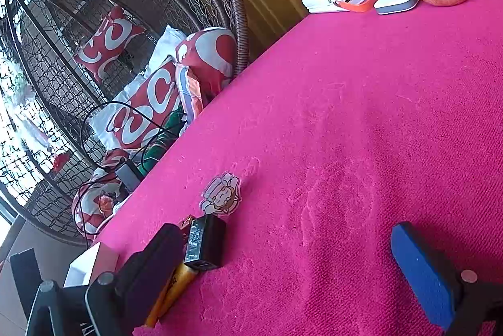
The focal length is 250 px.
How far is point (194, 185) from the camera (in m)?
0.296
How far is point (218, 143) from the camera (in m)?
0.328
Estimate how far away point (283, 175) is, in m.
0.200
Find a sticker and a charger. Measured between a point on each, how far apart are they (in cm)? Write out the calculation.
Sticker: at (221, 193), depth ≈ 20.7 cm
Charger: at (206, 244), depth ≈ 17.7 cm
Gap across the image ≈ 3.6 cm
Depth gap = 20.7 - 17.7 = 3.0 cm
Distance = √(gap across the image² + depth gap²) = √(3.6² + 3.0²) = 4.7 cm
